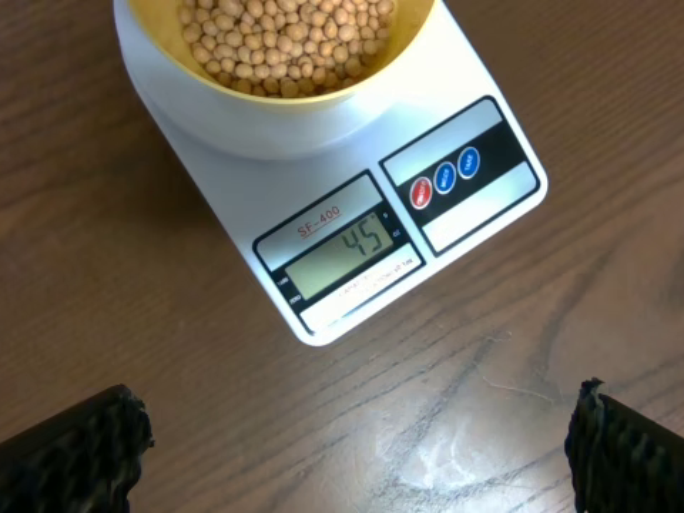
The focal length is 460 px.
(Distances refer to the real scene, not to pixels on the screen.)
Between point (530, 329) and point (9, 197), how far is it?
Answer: 280mm.
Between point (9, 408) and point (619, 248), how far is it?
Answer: 331mm.
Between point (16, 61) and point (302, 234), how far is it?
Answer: 175mm.
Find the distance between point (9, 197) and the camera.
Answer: 240mm.
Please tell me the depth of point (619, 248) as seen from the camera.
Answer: 251mm.
